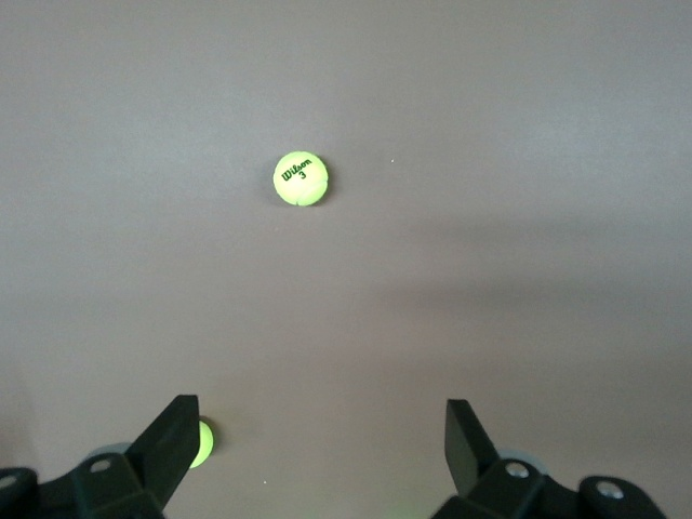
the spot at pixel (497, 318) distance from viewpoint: 24 inches
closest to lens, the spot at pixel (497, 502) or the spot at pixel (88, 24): the spot at pixel (497, 502)
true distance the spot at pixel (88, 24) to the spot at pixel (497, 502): 27 inches
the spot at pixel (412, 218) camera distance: 23 inches
